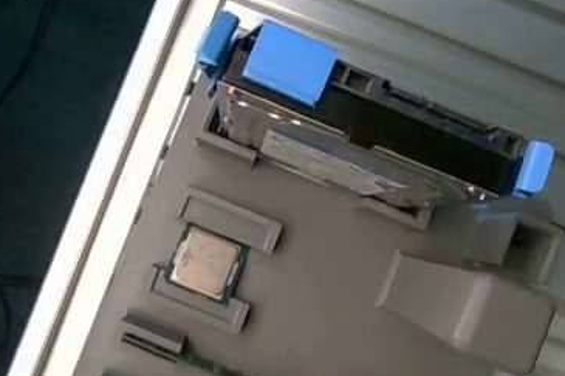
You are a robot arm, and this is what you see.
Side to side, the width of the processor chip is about 4 centimetres.
